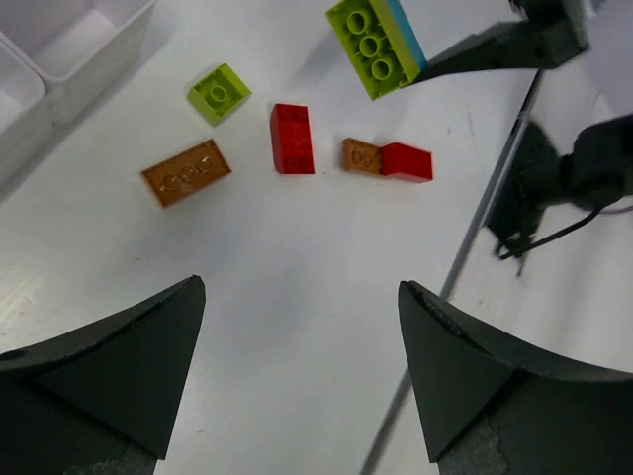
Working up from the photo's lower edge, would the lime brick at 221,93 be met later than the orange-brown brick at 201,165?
Yes
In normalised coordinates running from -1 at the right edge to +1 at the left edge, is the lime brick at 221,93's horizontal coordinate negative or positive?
Positive
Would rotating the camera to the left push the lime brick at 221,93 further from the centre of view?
No
